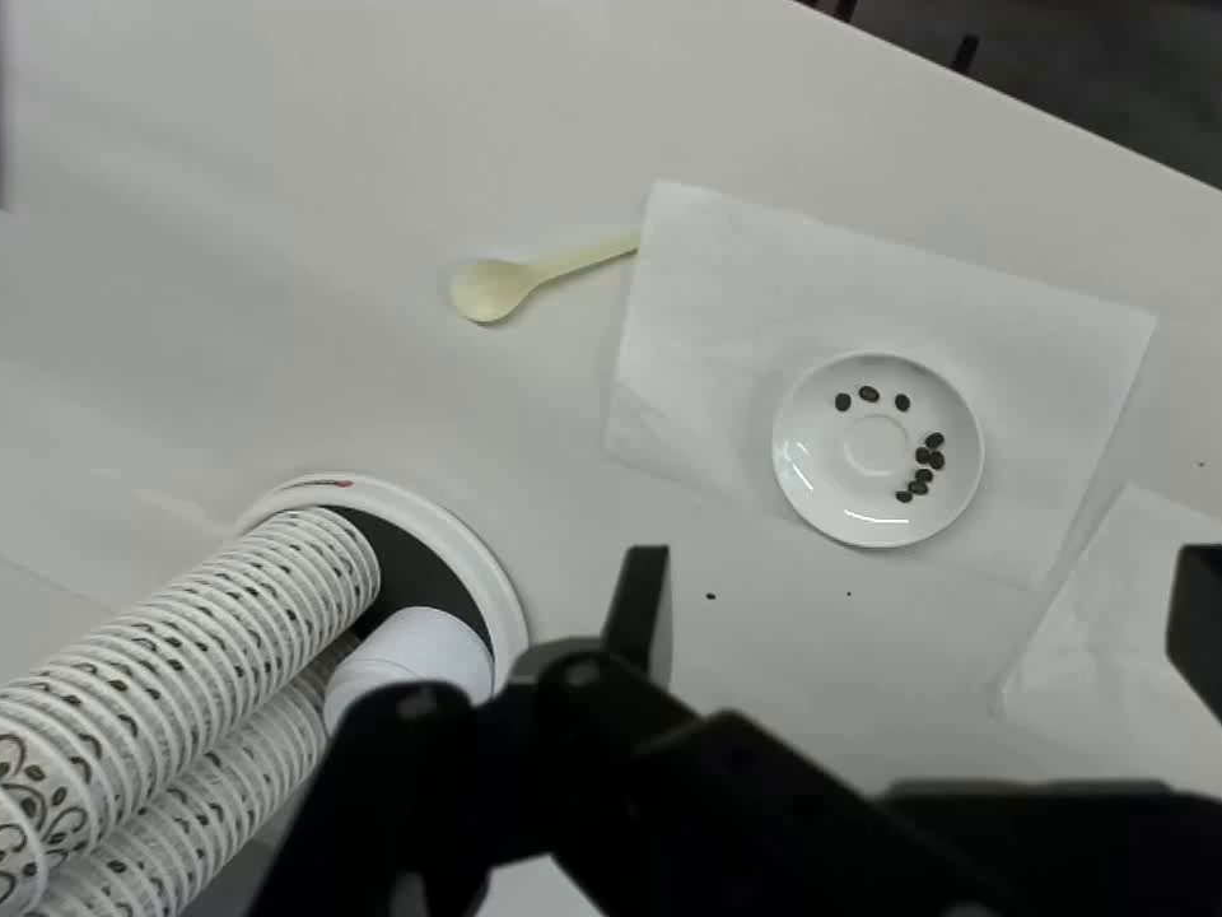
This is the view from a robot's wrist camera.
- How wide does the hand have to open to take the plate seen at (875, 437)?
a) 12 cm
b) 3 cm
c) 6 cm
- a
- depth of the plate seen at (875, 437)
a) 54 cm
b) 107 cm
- a
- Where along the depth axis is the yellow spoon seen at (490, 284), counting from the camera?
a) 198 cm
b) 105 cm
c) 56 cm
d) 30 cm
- c
